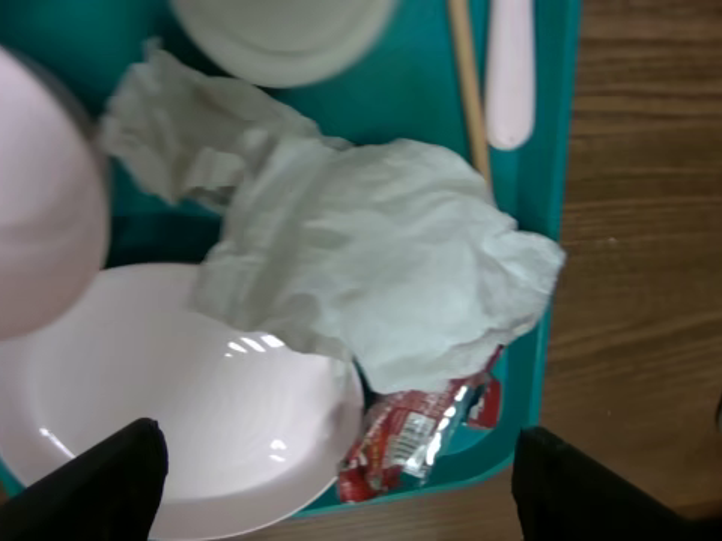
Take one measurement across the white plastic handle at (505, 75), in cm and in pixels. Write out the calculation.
Real size ≈ 2.0 cm
Opposite edges: (488, 75), (534, 75)
Apparent size = 534 − 488 = 46 px
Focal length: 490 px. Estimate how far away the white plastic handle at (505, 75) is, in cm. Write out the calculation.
Depth = focal length × real size ÷ apparent size = 490 × 2.0 ÷ 46 = 21.3 cm
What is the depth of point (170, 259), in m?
0.23
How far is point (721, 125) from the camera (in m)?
0.24
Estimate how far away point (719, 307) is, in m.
0.29
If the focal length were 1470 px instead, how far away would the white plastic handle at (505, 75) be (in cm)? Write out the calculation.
Depth = focal length × real size ÷ apparent size = 1470 × 2.0 ÷ 46 = 63.9 cm
